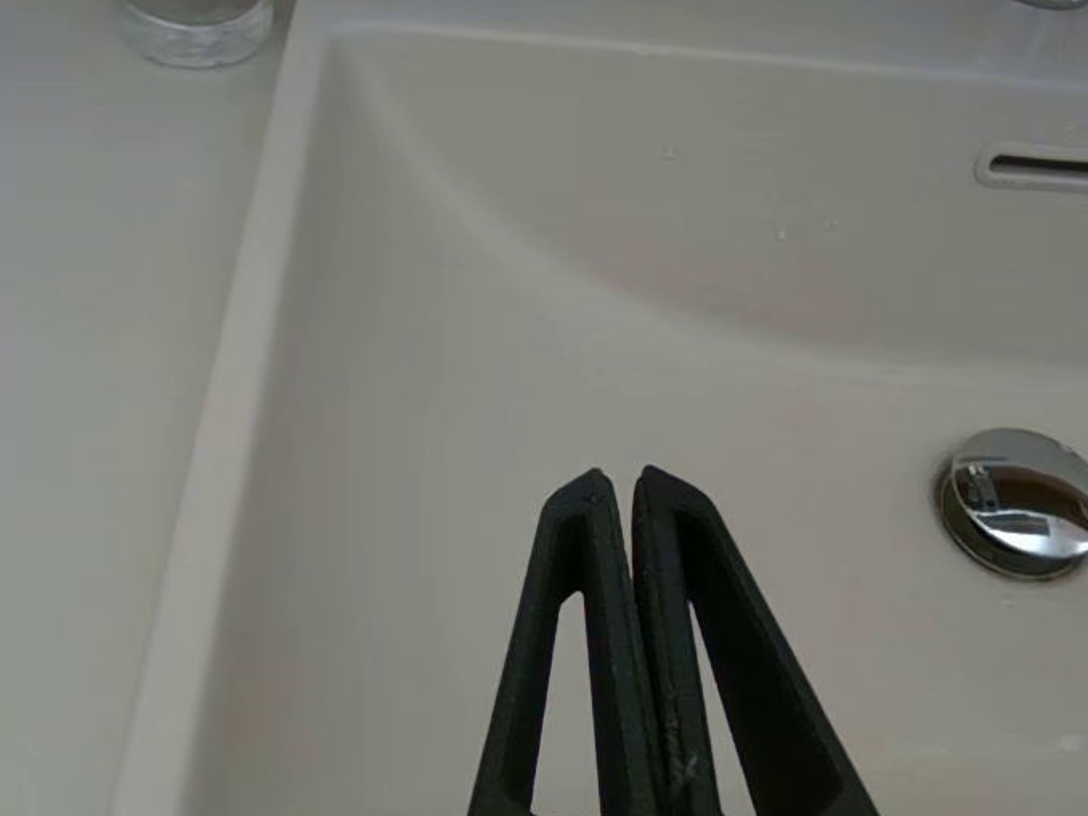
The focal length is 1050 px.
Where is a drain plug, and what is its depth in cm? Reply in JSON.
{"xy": [1026, 501], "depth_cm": 39.9}
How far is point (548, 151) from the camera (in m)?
0.41
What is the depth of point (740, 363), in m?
0.45
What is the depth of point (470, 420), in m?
0.40
